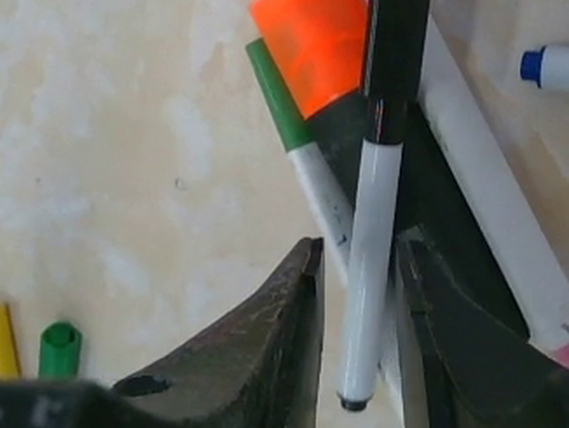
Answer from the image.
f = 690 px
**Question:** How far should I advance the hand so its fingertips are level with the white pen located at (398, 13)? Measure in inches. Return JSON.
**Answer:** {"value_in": 1.4}

